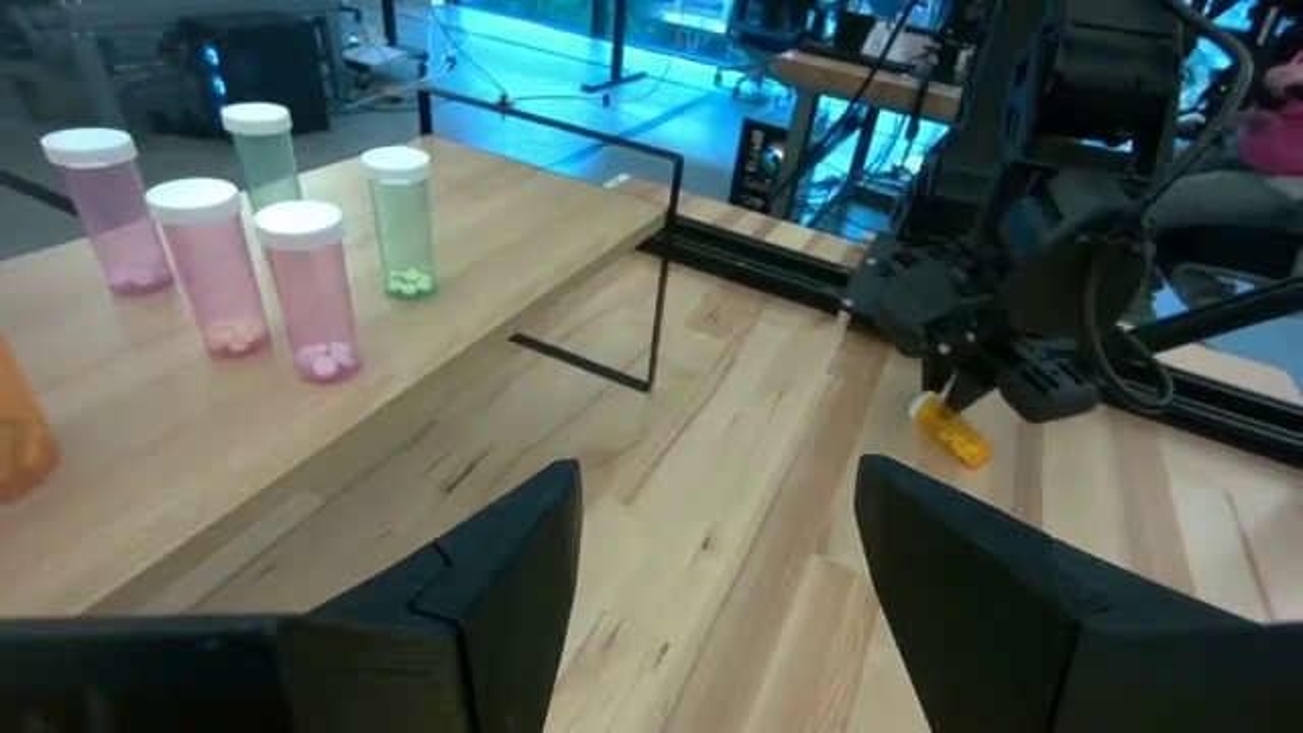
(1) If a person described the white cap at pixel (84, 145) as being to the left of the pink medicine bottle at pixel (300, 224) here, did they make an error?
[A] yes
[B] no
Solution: [B] no
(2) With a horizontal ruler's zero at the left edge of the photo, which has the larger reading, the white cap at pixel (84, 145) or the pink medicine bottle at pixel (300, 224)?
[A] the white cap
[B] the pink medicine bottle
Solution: [B] the pink medicine bottle
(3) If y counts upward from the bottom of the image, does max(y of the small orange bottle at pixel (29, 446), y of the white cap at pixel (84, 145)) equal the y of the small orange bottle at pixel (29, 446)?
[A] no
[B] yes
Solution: [A] no
